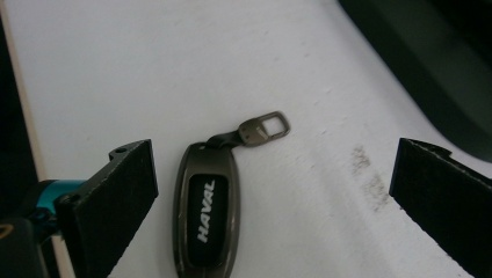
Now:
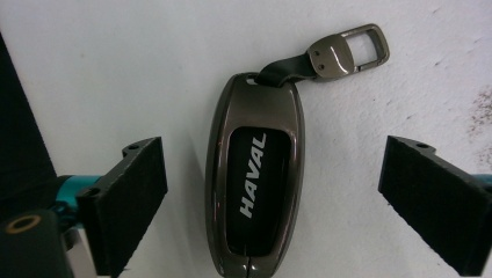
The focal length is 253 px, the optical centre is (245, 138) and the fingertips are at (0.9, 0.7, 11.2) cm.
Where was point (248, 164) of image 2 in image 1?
[202, 202]
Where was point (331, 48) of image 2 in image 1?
[253, 125]
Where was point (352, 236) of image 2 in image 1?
[285, 256]
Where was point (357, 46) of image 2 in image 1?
[271, 125]
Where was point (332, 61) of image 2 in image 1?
[254, 133]
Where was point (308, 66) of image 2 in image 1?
[238, 137]
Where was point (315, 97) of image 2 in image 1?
[246, 157]
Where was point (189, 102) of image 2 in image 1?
[160, 166]
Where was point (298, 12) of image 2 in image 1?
[232, 107]
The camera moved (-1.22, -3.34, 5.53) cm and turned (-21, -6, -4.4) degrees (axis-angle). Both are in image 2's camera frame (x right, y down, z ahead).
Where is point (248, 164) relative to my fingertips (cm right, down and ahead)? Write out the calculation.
Match in image 1: (202, 202)
Lens distortion: small
Corrected for the turn = (202, 202) rotated by (21, 6, 4.4) degrees = (229, 105)
Disparity in y = 105 - 164 = -59 px
Pixels from centre = 105 - 138 = -33 px
Depth = (focal length * move down - pixels from centre * move ahead) / disparity = (253 * (-3.34) - (-33) * 5.53) / (-59) = (-845.02 - (-182.49)) / (-59) = -662.53 / (-59) = 11.2 cm
Right of the camera = (x - centre x) * depth / focal length = (248 - 245) * 11.2 / 253 = 0.1 cm
Down from the camera = (y - centre y) * depth / focal length = (164 - 138) * 11.2 / 253 = 1.2 cm
From the fingertips = (right, down, depth) - fingertips = (0.1, 1.2, 11.2) - (0.9, 0.7, 11.2) = (-0.8, 0.5, 0.0) cm
Between the fingers? yes
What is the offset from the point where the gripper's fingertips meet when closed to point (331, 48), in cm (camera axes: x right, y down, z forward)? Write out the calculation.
Match in image 1: (253, 125)
Lens distortion: small
Corrected for the turn = (253, 125) rotated by (21, 6, 4.4) degrees = (287, 27)
Disparity in x = 287 - 331 = -44 px
Pixels from centre = 287 - 245 = 42 px
Depth = (focal length * move right - pixels from centre * move ahead) / disparity = (253 * (-1.22) - 42 * 5.53) / (-44) = (-308.66 - 232.26) / (-44) = -540.92 / (-44) = 12.3 cm
Right of the camera = (x - centre x) * depth / focal length = (331 - 245) * 12.3 / 253 = 4.2 cm
Down from the camera = (y - centre y) * depth / focal length = (48 - 138) * 12.3 / 253 = -4.4 cm
From the fingertips = (right, down, depth) - fingertips = (4.2, -4.4, 12.3) - (0.9, 0.7, 11.2) = (3.3, -5.1, 1.1) cm
Between the fingers? no
